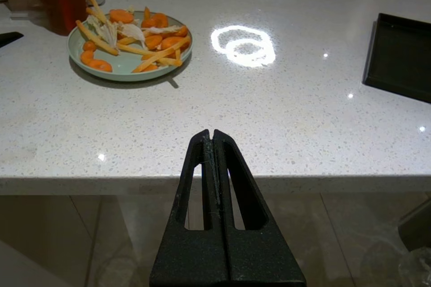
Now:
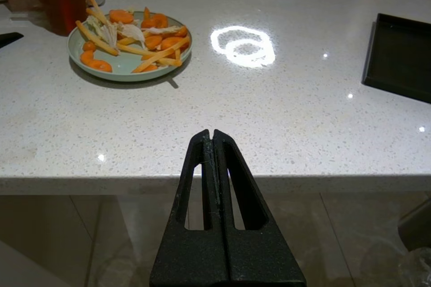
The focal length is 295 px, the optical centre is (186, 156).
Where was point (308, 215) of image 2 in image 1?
[309, 215]
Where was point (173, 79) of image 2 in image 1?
[173, 79]
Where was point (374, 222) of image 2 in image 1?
[374, 222]
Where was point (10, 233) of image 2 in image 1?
[9, 233]
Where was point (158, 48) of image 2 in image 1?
[158, 47]
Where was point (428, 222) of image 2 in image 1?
[428, 222]
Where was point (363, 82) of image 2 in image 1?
[364, 82]
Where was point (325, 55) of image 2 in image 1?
[326, 55]
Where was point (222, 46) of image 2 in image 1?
[222, 46]
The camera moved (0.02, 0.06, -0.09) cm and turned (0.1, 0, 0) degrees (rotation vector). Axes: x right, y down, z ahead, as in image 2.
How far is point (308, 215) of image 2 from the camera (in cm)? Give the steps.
Match in image 1: (309, 215)
Lens distortion: small
Without the rotation = (309, 215) rotated by (-0.1, 0, 0) degrees = (309, 216)
Disparity in x = 309 − 308 = 1 px, too small to triangulate
Estimated depth ≈ 127.0 cm
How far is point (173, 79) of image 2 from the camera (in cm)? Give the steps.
Match in image 1: (173, 79)
Lens distortion: small
Without the rotation = (173, 79) rotated by (-0.1, 0, 0) degrees = (173, 80)
Disparity in y = 80 − 79 = 1 px, too small to triangulate
Estimated depth ≈ 44.1 cm
